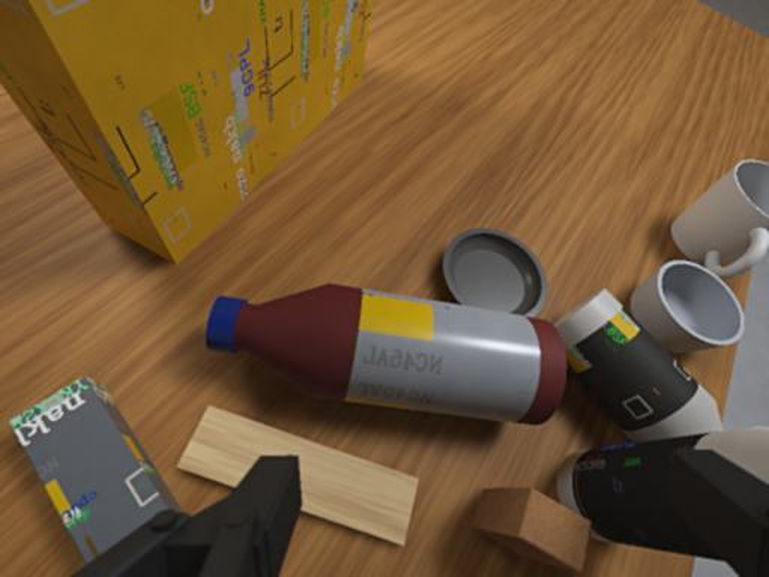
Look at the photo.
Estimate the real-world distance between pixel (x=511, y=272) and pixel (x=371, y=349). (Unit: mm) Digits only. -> 159
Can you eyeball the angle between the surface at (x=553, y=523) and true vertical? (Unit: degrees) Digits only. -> 90
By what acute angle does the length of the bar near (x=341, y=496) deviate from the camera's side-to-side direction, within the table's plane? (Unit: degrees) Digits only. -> 17
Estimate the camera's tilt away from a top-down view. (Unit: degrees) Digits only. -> 30
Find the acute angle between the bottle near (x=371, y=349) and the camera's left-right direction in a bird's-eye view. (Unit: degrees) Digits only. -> 5
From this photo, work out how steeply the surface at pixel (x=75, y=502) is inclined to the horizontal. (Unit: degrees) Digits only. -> 0
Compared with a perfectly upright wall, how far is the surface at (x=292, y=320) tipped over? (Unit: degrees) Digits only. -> 63
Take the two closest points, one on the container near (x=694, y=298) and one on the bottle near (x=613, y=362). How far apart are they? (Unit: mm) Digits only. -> 35
